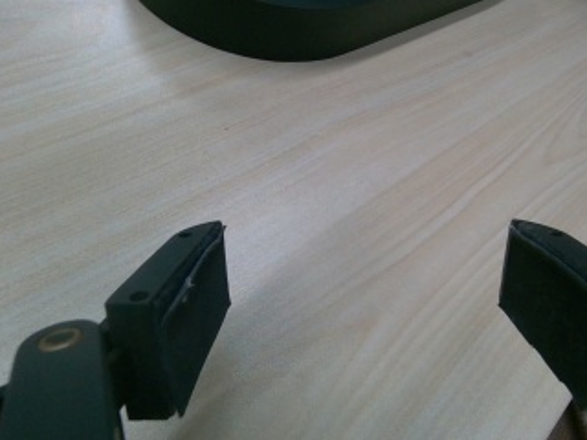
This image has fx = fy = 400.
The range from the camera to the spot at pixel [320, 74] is 196 millimetres.
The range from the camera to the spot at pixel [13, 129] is 150 millimetres.
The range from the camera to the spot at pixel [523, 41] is 254 millimetres.
